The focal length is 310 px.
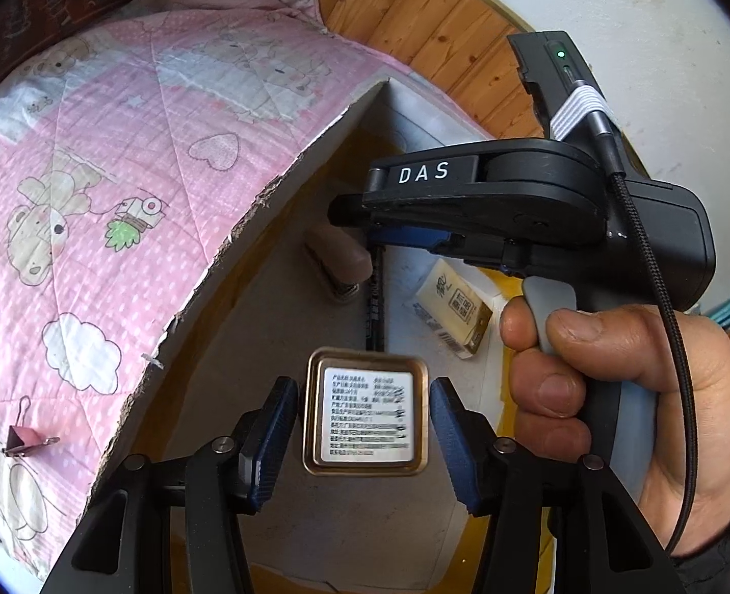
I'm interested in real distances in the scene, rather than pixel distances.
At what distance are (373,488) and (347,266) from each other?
0.156m

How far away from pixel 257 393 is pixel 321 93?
350 millimetres

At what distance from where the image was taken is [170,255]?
0.186 m

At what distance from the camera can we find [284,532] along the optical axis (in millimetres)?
153

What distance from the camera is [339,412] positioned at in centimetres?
9.3

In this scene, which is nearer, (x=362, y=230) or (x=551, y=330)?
(x=551, y=330)

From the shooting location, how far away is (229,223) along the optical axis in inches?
8.52

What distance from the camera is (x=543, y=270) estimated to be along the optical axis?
0.105 meters

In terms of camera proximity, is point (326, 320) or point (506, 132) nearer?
point (326, 320)

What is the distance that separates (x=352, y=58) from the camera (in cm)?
41.6

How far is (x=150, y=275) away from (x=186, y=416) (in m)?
0.095

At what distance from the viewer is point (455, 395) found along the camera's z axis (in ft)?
0.337

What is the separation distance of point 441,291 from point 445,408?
16.6cm

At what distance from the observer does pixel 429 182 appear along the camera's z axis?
0.301ft

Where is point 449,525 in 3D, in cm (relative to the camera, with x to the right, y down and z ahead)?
(7.1, 18.7, 20.2)

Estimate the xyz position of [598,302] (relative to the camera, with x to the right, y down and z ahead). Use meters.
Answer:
(0.081, 0.002, 0.087)

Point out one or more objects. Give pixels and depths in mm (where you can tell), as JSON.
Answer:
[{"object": "blurred gold tin", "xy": [365, 398], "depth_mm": 96}, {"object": "container", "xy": [263, 204], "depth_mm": 97}, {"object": "pink binder clip", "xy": [27, 439]}, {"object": "quilt", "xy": [109, 168], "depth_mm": 178}]

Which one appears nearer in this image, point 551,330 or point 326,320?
point 551,330
